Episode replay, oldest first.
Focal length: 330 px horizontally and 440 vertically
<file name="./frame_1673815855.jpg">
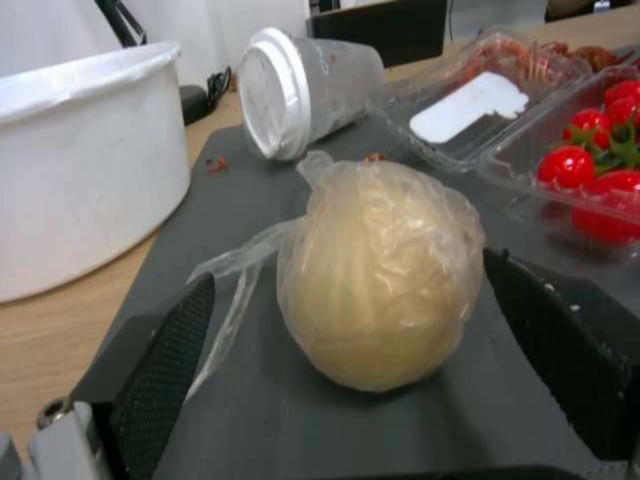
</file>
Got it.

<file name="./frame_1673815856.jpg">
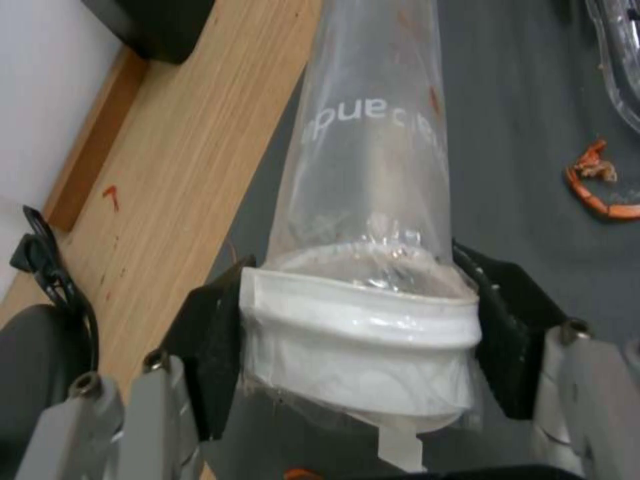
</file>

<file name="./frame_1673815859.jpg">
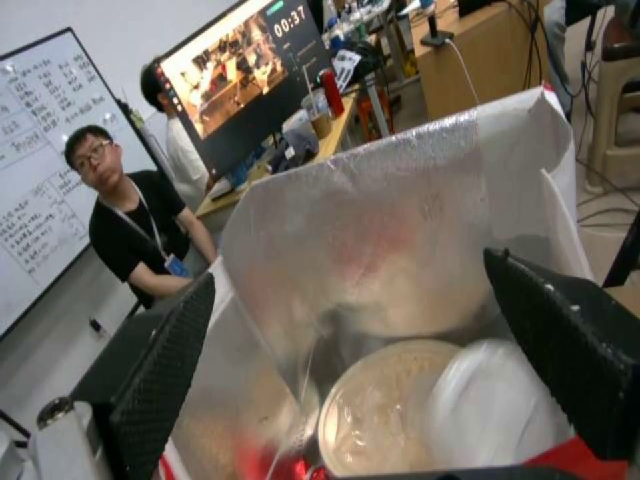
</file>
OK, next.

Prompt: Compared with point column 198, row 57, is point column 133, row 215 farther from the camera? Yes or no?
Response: Yes.

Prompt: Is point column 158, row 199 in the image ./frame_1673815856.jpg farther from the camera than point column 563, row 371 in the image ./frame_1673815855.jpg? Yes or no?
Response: Yes.

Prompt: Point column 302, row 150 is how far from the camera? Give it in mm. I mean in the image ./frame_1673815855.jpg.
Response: 305mm.

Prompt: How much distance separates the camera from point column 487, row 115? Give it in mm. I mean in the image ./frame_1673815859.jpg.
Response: 261mm.

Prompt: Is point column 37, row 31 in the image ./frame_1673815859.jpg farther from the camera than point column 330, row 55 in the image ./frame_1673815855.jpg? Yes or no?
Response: Yes.

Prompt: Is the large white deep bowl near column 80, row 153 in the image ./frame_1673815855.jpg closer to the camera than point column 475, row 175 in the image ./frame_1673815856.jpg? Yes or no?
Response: No.

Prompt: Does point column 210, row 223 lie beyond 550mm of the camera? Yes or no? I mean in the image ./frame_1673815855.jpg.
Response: No.

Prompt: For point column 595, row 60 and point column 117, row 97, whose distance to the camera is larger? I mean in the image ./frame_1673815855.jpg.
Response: Point column 595, row 60.

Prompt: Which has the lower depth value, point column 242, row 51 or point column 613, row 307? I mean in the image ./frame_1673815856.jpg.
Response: Point column 613, row 307.

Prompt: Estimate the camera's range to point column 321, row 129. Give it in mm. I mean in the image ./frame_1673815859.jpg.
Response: 1230mm.

